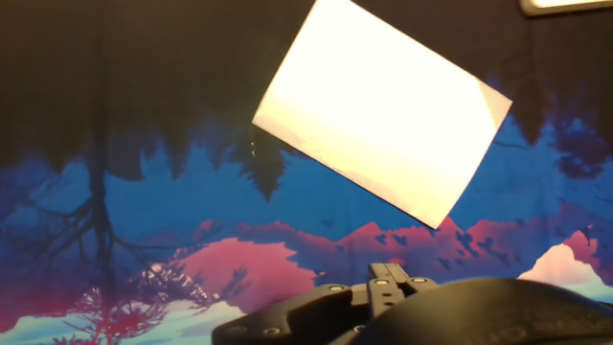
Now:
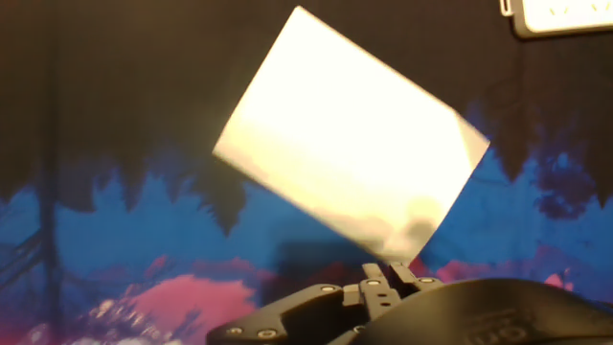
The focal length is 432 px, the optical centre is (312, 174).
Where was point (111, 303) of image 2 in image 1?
[160, 266]
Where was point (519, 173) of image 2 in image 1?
[538, 138]
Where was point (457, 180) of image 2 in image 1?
[481, 141]
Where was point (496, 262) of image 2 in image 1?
[522, 220]
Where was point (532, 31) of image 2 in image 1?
[537, 6]
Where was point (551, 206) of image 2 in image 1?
[569, 167]
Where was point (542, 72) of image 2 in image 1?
[551, 45]
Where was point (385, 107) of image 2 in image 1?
[411, 76]
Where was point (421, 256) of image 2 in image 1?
[451, 217]
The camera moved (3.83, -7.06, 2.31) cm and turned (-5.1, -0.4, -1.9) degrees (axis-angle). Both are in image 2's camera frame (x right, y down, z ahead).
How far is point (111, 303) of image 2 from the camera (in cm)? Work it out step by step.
Match in image 1: (160, 266)
Lens distortion: small
Corrected for the turn = (160, 266) rotated by (5.1, 0.4, 1.9) degrees = (163, 221)
Shift in y = 221 - 303 = -82 px
Pixels from centre = 221 - 174 = 47 px
Depth = (focal length · move down - pixels from centre · move ahead) / shift = (432 · (-7.06) - 47 · 2.31) / (-82) = (-3049.92 - 108.57) / (-82) = -3158.49 / (-82) = 38.5 cm
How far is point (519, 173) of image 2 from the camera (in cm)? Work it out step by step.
Match in image 1: (538, 138)
Lens distortion: small
Corrected for the turn = (538, 138) rotated by (5.1, 0.4, 1.9) degrees = (546, 106)
Shift in y = 106 - 173 = -67 px
Pixels from centre = 106 - 174 = -68 px
Depth = (focal length · move down - pixels from centre · move ahead) / shift = (432 · (-7.06) - (-68) · 2.31) / (-67) = (-3049.92 - (-157.08)) / (-67) = -2892.84 / (-67) = 43.2 cm
